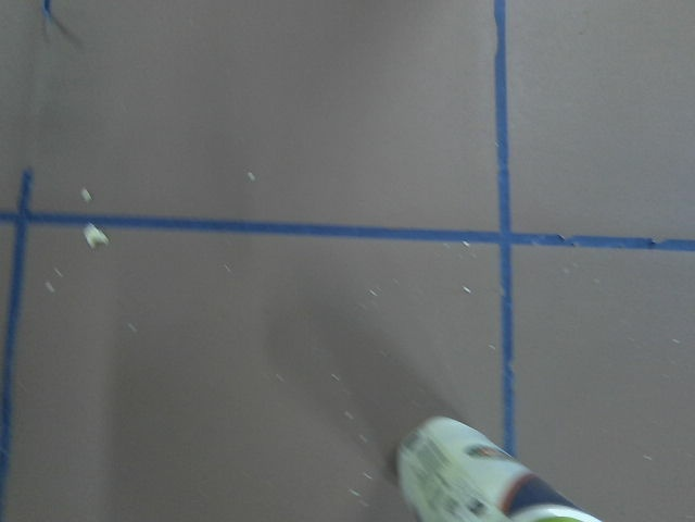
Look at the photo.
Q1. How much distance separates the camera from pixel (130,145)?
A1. 435mm

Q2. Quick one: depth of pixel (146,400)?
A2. 414mm

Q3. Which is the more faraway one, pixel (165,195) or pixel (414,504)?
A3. pixel (165,195)

